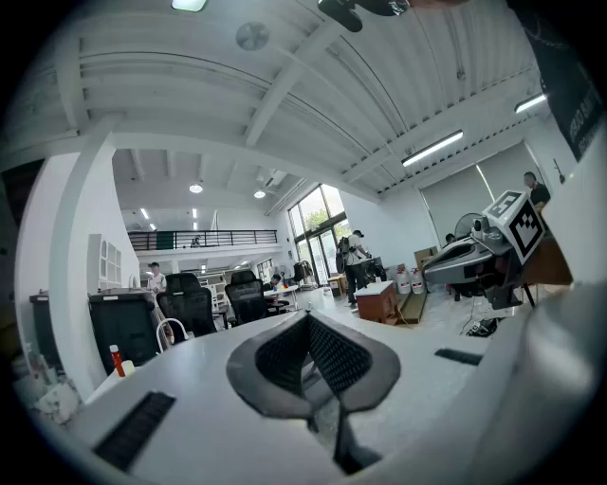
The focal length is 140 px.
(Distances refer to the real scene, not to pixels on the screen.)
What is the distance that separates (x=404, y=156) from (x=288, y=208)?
5988 millimetres

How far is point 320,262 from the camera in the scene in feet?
20.875

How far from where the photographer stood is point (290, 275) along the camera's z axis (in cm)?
701.1

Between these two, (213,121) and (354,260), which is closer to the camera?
(213,121)

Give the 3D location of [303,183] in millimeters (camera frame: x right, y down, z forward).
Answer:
(-39, -2578, 6066)

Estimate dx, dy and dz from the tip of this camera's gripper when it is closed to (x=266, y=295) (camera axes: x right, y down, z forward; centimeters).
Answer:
(-61.6, 81.0, 207.6)

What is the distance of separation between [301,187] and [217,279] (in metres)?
6.091

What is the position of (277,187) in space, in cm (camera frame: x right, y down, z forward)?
(-140.5, -279.8, 701.7)

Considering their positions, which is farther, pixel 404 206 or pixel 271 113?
pixel 404 206

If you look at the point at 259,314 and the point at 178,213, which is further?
the point at 178,213

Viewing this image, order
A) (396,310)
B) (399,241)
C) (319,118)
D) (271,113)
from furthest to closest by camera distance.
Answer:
(399,241) → (396,310) → (319,118) → (271,113)

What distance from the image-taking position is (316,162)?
213.4 cm

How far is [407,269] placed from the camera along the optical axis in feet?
11.533

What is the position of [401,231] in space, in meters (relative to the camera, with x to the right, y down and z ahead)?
(2.745, -0.282, 3.623)

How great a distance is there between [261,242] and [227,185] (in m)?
3.435

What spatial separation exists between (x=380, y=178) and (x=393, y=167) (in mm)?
469

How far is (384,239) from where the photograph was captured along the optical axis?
3.990m

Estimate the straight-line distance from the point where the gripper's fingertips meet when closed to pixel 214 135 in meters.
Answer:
1.785

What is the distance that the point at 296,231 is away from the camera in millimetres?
7345

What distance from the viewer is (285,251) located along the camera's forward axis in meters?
7.567

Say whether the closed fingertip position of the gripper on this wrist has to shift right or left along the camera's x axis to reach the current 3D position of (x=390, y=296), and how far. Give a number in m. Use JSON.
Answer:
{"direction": "right", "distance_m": 1.294}

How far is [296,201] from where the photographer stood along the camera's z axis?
711.5cm

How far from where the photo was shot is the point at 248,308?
67.57 inches

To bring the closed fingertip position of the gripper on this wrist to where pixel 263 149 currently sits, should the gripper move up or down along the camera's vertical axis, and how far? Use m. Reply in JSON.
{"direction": "up", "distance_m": 1.148}

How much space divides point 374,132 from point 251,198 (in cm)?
718.1

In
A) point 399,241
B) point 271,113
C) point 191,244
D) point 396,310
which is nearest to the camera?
point 271,113

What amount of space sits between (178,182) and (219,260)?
4.185m
